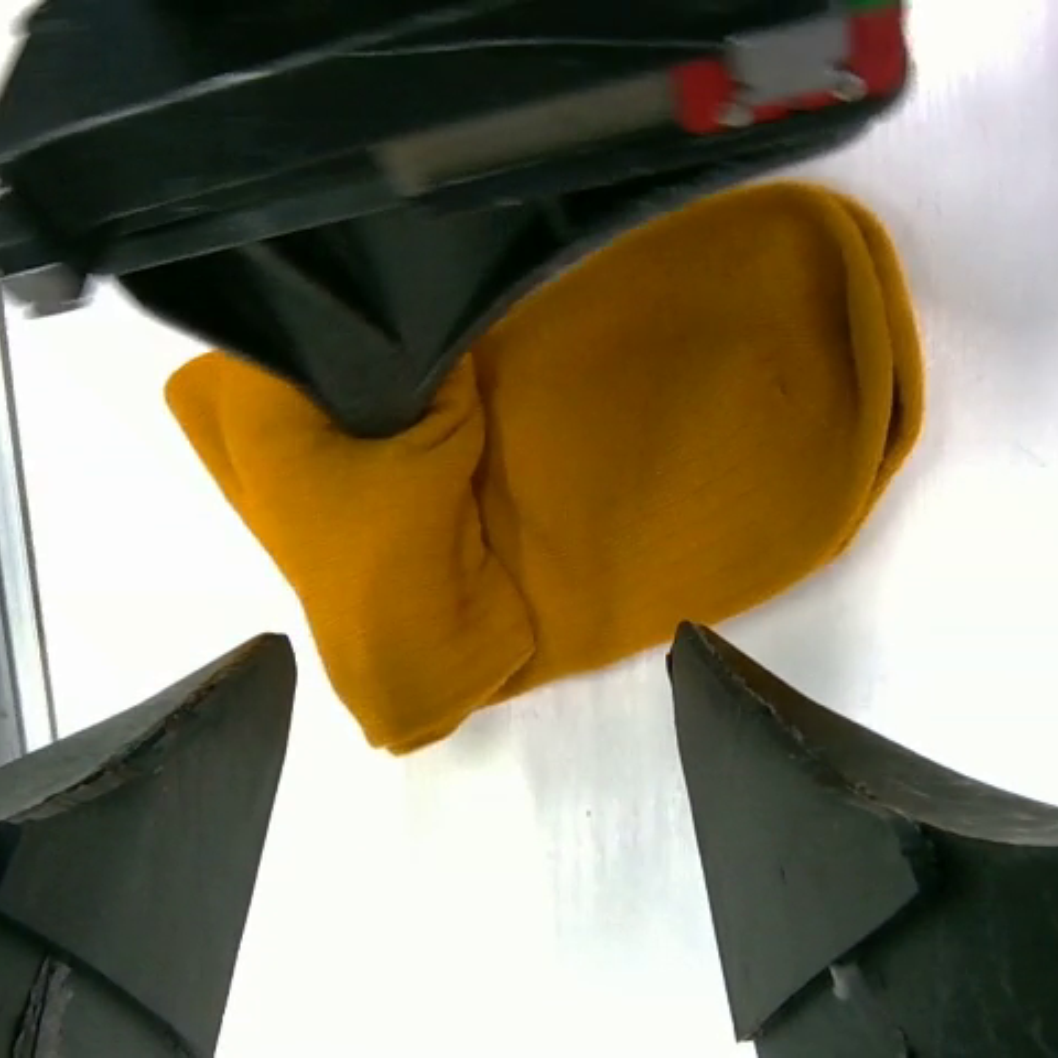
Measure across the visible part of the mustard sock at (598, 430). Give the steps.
Physical span ≈ 13.7 cm
Edge pixels: (278, 565), (908, 301)
Span in the image = √((908 − 278)² + (565 − 301)²) = 683 px
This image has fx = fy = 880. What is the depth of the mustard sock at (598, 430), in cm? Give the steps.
Depth = focal length × physical span / span in the image = 880 × 13.7 / 683 = 17.7 cm
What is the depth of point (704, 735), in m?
0.124
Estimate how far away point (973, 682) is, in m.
0.173
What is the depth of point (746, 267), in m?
0.173
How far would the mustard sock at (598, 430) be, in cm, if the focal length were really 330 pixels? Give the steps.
Depth = focal length × physical span / span in the image = 330 × 13.7 / 683 = 6.6 cm
